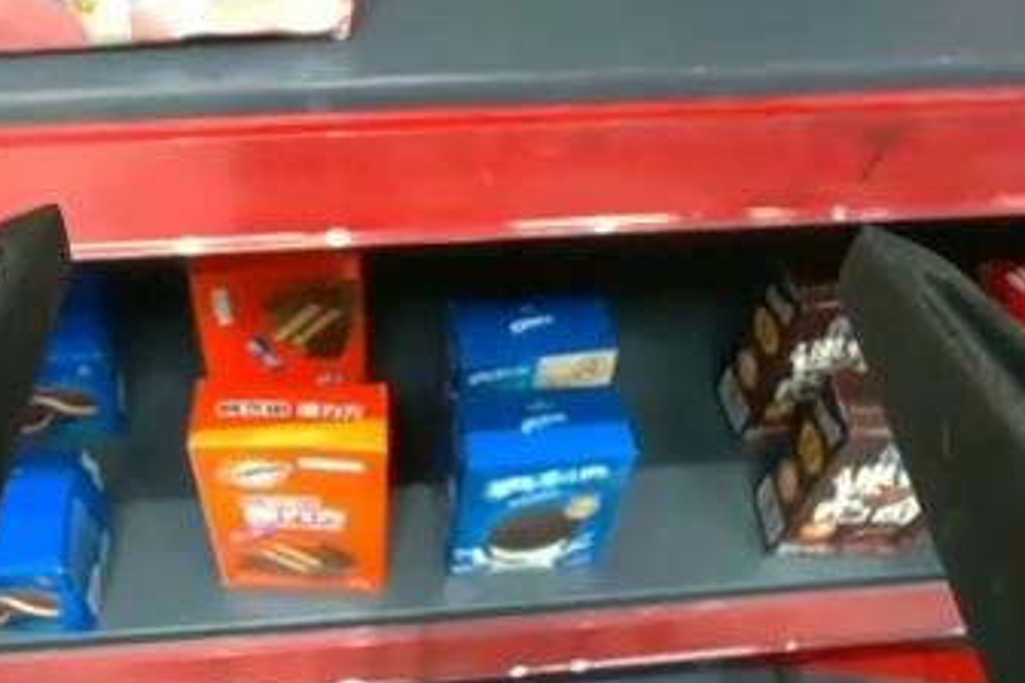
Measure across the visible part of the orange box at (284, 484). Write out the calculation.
Real span ≈ 9.5 cm
Edge pixels: (199, 484), (385, 484)
Span in the image = 385 - 199 = 186 px
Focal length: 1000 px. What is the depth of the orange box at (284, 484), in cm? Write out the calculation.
Distance = focal length · real span / span in the image = 1000 · 9.5 / 186 = 51.1 cm
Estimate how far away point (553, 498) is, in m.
0.558
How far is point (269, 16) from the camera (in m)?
0.285
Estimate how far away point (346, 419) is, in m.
0.492
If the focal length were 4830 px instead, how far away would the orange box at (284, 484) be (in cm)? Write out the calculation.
Distance = focal length · real span / span in the image = 4830 · 9.5 / 186 = 246.7 cm
